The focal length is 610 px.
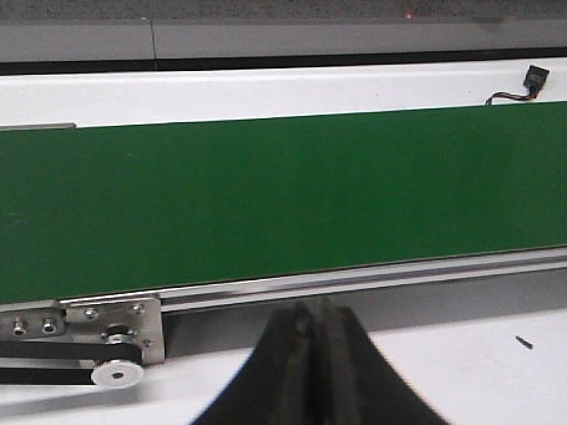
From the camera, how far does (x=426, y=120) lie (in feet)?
1.534

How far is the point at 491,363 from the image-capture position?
15.76 inches

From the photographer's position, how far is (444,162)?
434mm

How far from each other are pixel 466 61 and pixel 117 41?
0.373 meters

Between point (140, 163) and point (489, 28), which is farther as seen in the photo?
point (489, 28)

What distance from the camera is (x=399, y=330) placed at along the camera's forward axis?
0.417m

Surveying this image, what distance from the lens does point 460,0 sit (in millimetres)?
604

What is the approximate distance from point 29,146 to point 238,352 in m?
0.197

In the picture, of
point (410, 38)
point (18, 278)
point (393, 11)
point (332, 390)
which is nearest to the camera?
point (332, 390)

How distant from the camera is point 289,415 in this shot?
0.078 metres

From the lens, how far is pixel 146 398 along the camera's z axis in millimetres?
373

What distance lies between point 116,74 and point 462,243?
38.9 centimetres

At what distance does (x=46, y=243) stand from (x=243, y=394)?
309 mm

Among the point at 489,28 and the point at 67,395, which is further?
the point at 489,28

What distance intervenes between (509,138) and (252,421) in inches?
16.73

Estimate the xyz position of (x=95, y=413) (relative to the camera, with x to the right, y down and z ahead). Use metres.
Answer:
(-0.109, 0.117, 0.364)

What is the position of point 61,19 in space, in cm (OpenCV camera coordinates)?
(-19.9, -17.4, 56.2)

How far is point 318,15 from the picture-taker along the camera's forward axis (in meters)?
0.595

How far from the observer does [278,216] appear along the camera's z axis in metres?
0.390

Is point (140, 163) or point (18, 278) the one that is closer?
point (18, 278)

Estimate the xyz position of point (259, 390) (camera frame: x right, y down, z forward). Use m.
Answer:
(-0.003, 0.025, 0.085)

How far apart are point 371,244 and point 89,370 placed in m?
0.178

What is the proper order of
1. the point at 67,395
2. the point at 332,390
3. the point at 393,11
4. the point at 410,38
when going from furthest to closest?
the point at 410,38 → the point at 393,11 → the point at 67,395 → the point at 332,390
